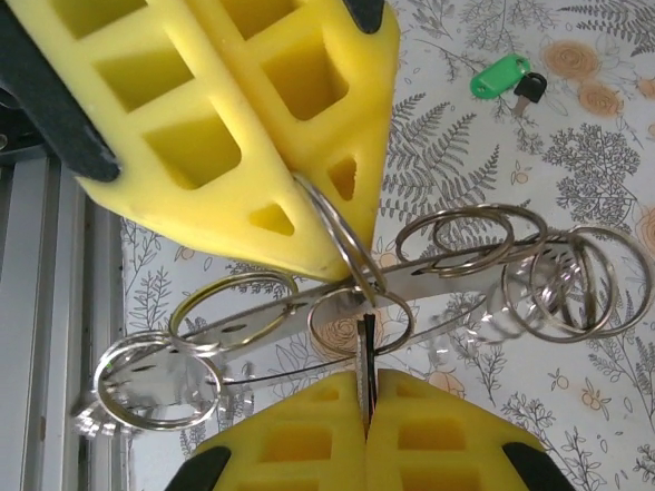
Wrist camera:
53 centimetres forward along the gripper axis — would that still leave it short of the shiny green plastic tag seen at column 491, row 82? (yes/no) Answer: No
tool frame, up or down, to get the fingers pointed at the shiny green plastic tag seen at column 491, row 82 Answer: Up
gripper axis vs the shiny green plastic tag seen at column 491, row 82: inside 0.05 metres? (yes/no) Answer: No
